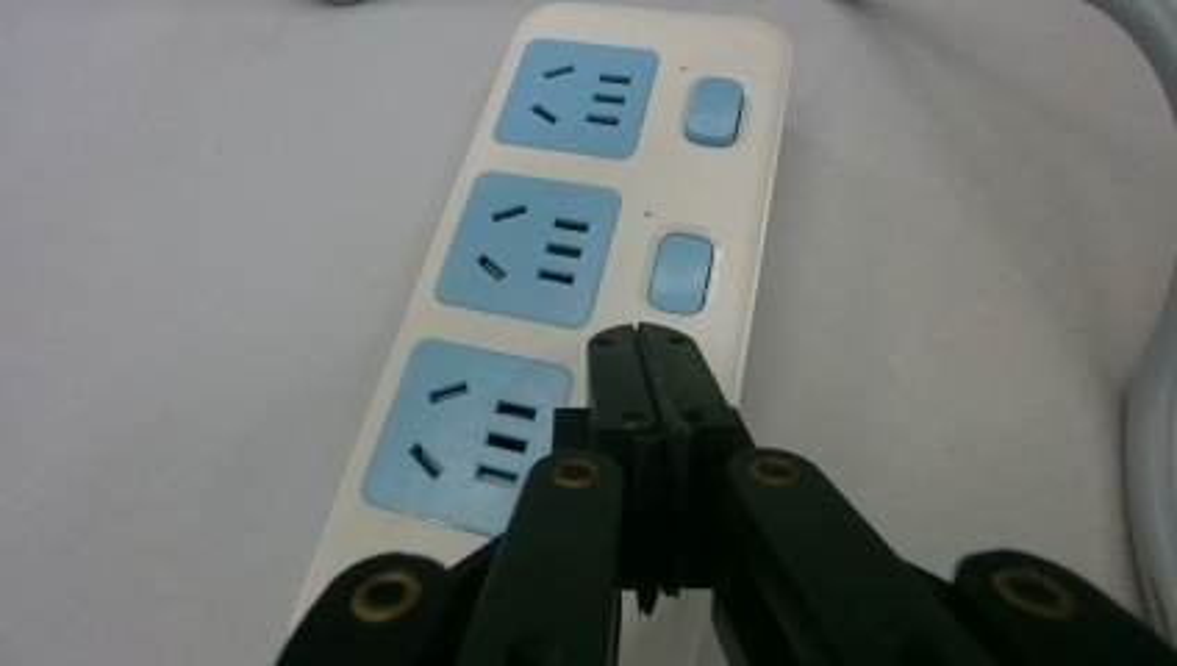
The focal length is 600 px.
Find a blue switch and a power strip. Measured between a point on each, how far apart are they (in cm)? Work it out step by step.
Blue switch: pixel (681, 278), depth ≈ 12.6 cm
Power strip: pixel (606, 217), depth ≈ 13.2 cm
Gap across the image ≈ 2.1 cm
Depth gap = 13.2 − 12.6 = 0.6 cm
Distance = √(gap across the image² + depth gap²) = √(2.1² + 0.6²) = 2.2 cm
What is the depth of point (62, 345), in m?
0.169
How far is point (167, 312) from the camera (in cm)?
17.0
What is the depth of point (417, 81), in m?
0.194
